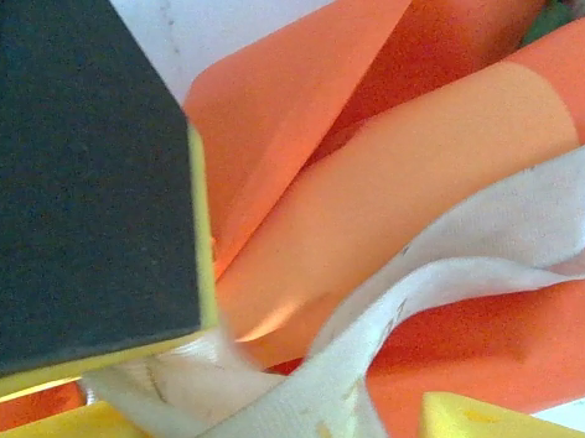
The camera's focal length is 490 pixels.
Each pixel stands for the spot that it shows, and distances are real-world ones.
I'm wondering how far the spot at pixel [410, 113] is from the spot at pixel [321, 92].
23 mm

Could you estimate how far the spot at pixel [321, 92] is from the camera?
121 mm

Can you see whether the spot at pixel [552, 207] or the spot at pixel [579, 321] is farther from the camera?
the spot at pixel [579, 321]

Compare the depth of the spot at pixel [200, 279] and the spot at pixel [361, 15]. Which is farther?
the spot at pixel [361, 15]

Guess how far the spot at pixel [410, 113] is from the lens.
123 mm

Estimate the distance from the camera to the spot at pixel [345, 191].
116 mm

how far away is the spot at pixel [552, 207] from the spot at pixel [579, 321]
43 mm

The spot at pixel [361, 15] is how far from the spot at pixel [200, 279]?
94 mm

